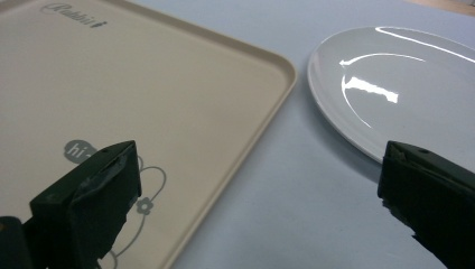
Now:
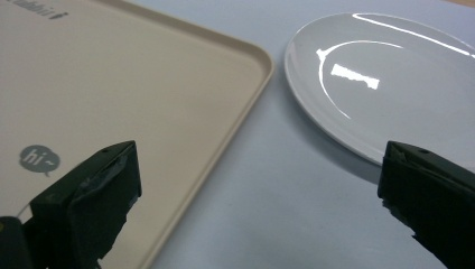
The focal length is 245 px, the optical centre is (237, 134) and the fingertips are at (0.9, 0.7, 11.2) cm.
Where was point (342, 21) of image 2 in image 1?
[364, 34]
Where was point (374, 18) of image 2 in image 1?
[397, 32]
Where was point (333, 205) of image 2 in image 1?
[351, 210]
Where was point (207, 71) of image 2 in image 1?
[232, 78]
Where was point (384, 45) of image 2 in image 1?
[406, 58]
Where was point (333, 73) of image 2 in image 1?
[354, 85]
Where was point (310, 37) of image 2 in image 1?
[334, 48]
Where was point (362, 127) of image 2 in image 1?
[382, 137]
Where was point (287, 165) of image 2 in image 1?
[308, 169]
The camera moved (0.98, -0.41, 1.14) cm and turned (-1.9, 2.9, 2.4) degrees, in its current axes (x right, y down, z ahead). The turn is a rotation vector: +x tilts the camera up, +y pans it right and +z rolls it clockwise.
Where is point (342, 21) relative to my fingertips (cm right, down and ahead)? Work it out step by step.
Same point in image 1: (364, 34)
Lens distortion: small
With the camera's turn undone = (364, 34) rotated by (1.9, -2.9, -2.4) degrees = (346, 22)
Parallax in x = 346 − 342 = 4 px, too small to triangulate
Estimated depth ≈ 26.3 cm
Right of the camera = (x − centre x) × depth ÷ focal length = (342 − 237) × 26.3 ÷ 245 = 11.3 cm
Down from the camera = (y − centre y) × depth ÷ focal length = (21 − 134) × 26.3 ÷ 245 = -12.1 cm
Offset = (right, down, depth) − fingertips = (11.3, -12.1, 26.3) − (0.9, 0.7, 11.2) = (10.4, -12.8, 15.1) cm
Between the fingers? no
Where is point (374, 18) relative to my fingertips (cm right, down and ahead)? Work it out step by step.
Same point in image 1: (397, 32)
Lens distortion: small
With the camera's turn undone = (397, 32) rotated by (1.9, -2.9, -2.4) degrees = (378, 19)
Parallax in x = 378 − 374 = 4 px, too small to triangulate
Estimated depth ≈ 26.6 cm
Right of the camera ≈ 15.2 cm
Down from the camera ≈ -12.7 cm
Offset = (right, down, depth) − fingertips = (15.2, -12.7, 26.6) − (0.9, 0.7, 11.2) = (14.3, -13.4, 15.4) cm
Between the fingers? no
